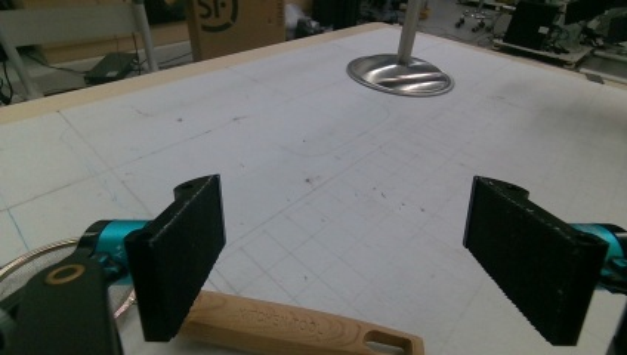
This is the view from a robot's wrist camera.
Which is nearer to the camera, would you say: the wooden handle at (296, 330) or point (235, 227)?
the wooden handle at (296, 330)
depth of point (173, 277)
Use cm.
approximately 7 cm
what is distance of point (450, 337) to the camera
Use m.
approximately 0.16 m
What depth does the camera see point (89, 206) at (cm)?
approximately 22 cm
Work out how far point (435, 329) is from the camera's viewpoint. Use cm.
approximately 17 cm
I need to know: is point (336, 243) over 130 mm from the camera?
yep
